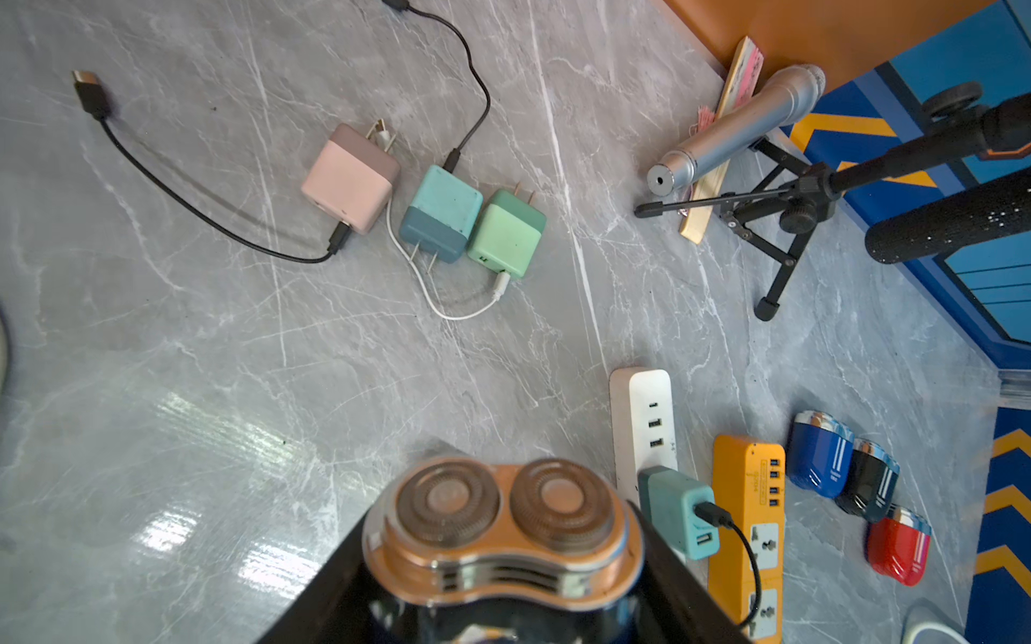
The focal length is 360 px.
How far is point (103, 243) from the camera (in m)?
0.192
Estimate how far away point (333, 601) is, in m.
0.062
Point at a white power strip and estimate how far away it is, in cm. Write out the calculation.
Pixel: (639, 385)
Edges: (613, 438), (674, 433)
Size in pixels = sqrt((674 - 613)^2 + (438 - 433)^2) = 61 px
True size: about 4.7 cm
Depth = focal length * true size / size in pixels = 360 * 4.7 / 61 = 27.7 cm
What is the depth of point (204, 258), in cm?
20.7
